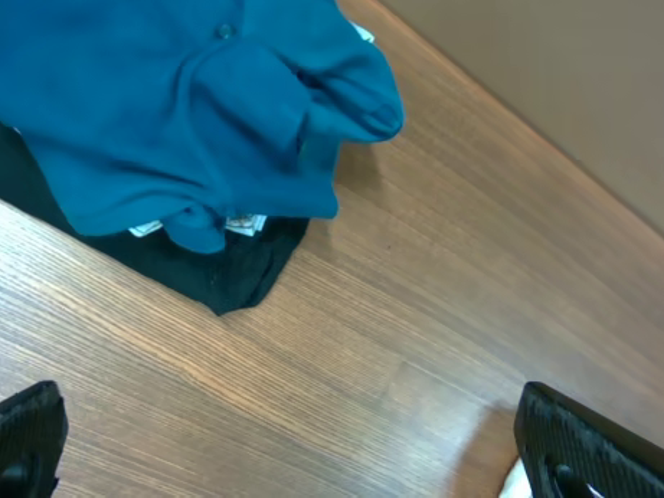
(1) Looking at the picture, are the fingertips to the right or to the left of the black garment seen at 209,269?
Solution: right
(2) Say left or right: where is the gripper relative to the blue shirt seen at 166,95 in the picture?
Solution: right
(3) In the photo, which way is toward the blue shirt seen at 166,95 for the gripper, vertically speaking?
Solution: up
(4) To get to the black garment seen at 209,269, does the blue shirt seen at 166,95 need to travel up or down in the frame?
Solution: down
